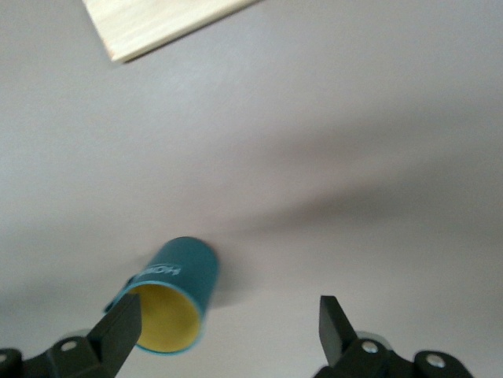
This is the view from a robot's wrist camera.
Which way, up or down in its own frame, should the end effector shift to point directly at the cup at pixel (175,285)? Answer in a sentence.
In the gripper's frame, the vertical direction toward the cup at pixel (175,285) is down.
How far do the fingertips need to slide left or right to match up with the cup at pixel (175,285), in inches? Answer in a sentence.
Measured sideways from the fingers, the position of the cup at pixel (175,285) is 2.1 inches left.
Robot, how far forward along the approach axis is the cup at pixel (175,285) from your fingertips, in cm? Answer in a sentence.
Along where the gripper points, the separation between its tips and the cup at pixel (175,285) is 8.3 centimetres.
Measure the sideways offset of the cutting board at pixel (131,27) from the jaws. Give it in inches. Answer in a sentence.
The lateral move that lines the hand up with the cutting board at pixel (131,27) is 3.9 inches left.
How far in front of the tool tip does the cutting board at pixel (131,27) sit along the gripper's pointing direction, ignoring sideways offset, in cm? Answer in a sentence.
The remaining forward travel before the fingers are even with the cutting board at pixel (131,27) is 13.6 centimetres.
